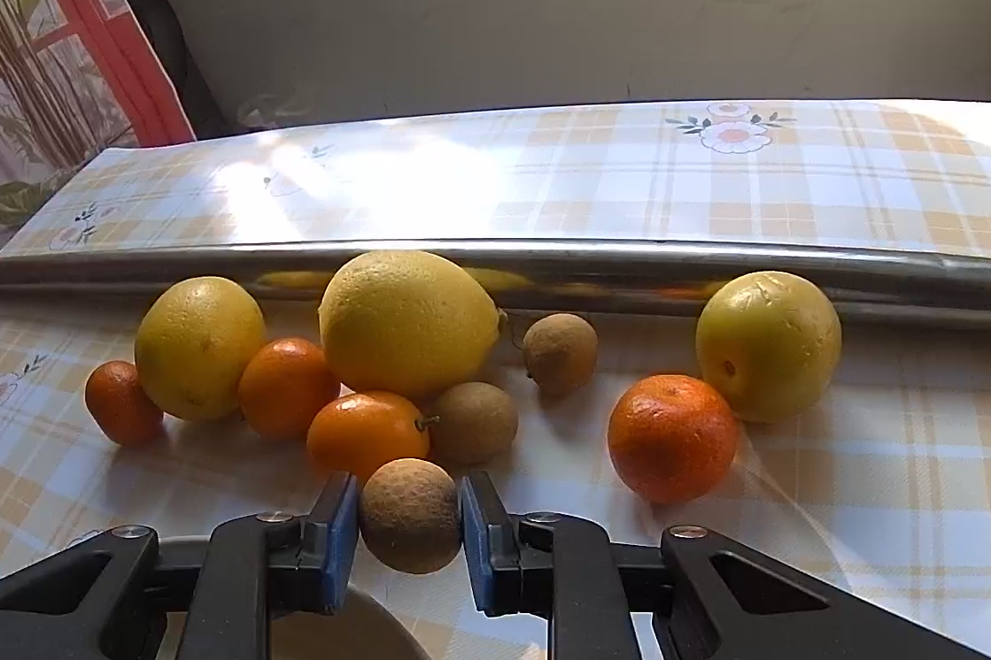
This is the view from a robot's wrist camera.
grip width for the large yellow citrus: 63 mm
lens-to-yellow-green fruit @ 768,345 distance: 171 mm
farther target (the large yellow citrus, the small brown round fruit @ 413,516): the large yellow citrus
